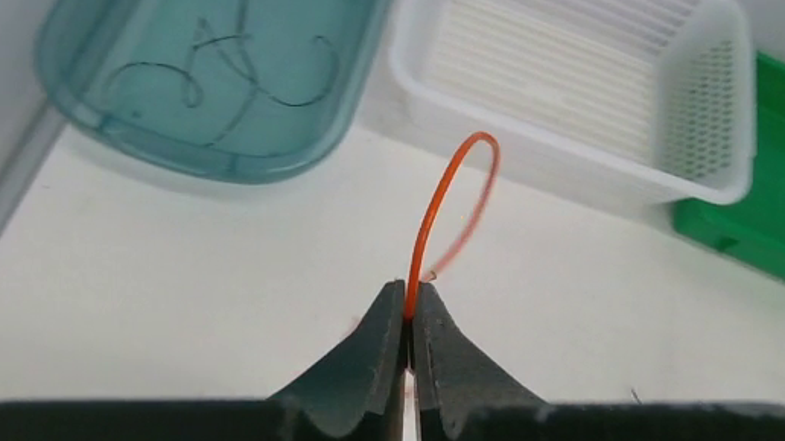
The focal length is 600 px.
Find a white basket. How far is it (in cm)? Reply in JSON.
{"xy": [606, 67], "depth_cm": 67.5}
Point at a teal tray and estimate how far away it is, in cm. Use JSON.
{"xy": [210, 34], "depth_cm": 60.0}
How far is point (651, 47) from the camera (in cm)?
68.4
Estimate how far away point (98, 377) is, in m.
0.465
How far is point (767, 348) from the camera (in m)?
0.593
